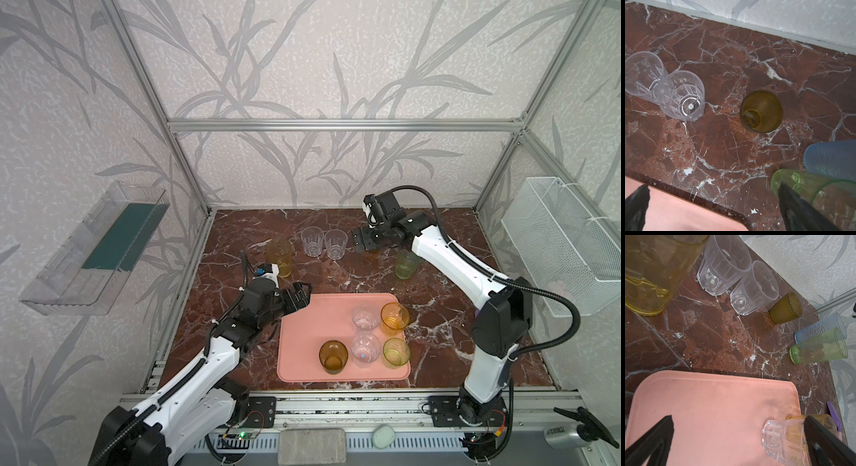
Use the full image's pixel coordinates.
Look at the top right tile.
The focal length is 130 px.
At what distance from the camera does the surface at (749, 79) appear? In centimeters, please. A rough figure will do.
34 centimeters
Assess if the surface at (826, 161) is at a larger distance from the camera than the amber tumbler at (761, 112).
no
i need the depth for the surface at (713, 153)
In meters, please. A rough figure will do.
0.29 meters
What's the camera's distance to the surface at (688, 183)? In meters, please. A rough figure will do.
0.27 meters
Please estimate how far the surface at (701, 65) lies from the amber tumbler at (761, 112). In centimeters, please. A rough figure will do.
19 centimeters
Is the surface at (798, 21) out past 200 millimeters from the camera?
yes
